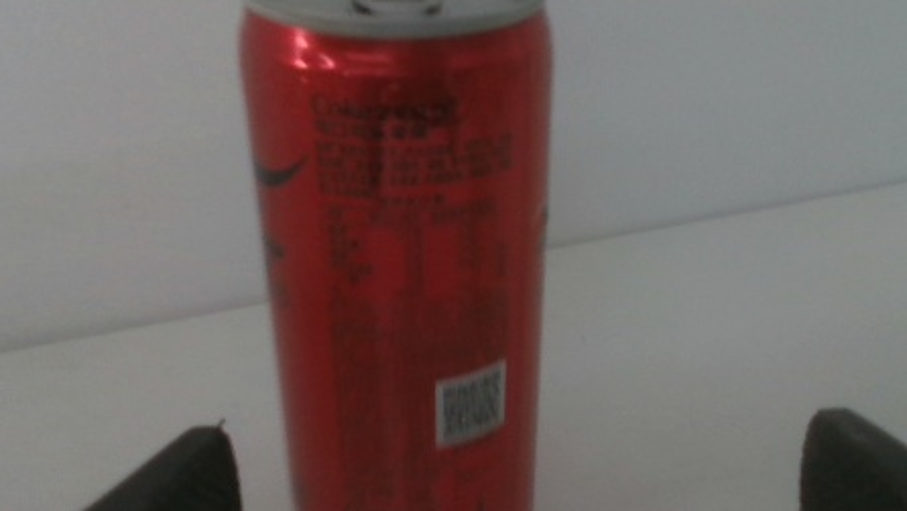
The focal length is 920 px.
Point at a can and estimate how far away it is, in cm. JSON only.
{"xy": [399, 273], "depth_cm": 16.3}
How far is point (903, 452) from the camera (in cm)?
10.3
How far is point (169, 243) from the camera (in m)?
0.33
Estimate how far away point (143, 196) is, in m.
0.32
